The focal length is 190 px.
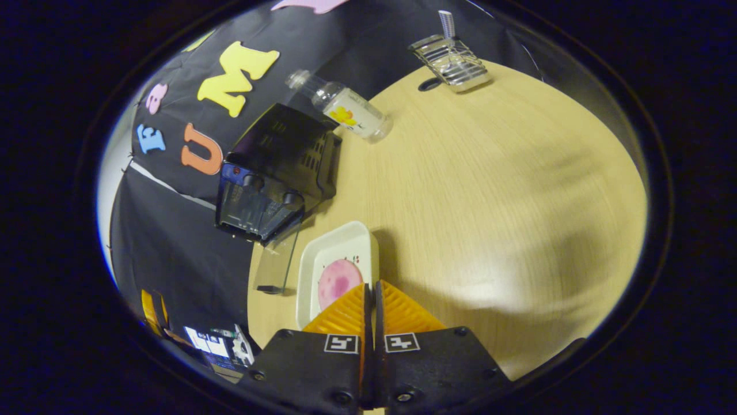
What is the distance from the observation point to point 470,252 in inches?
4.91

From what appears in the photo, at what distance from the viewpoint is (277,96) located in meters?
0.440

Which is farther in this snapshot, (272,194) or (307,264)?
(272,194)

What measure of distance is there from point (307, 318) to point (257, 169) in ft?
0.800

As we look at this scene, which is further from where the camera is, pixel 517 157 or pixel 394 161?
pixel 394 161

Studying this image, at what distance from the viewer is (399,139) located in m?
0.250

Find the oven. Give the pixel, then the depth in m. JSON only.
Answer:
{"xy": [282, 156], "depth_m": 0.270}

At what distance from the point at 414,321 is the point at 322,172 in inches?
11.83

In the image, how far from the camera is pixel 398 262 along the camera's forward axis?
0.561 feet

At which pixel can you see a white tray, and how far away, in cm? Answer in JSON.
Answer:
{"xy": [328, 259], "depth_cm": 21.9}

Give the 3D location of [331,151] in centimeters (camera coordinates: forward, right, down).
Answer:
(37.0, -8.3, -14.3)

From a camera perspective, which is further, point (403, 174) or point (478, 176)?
point (403, 174)

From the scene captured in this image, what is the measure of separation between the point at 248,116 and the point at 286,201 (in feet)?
1.716

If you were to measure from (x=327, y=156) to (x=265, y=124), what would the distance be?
14.8 cm

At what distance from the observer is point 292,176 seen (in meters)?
0.270

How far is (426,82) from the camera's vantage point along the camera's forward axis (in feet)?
0.832

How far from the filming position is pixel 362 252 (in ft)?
0.587

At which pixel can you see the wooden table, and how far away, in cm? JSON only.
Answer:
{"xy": [489, 202], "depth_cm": 12.7}

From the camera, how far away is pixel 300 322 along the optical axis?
17.9cm

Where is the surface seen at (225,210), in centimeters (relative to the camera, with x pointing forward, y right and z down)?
(35.6, -35.7, -0.2)
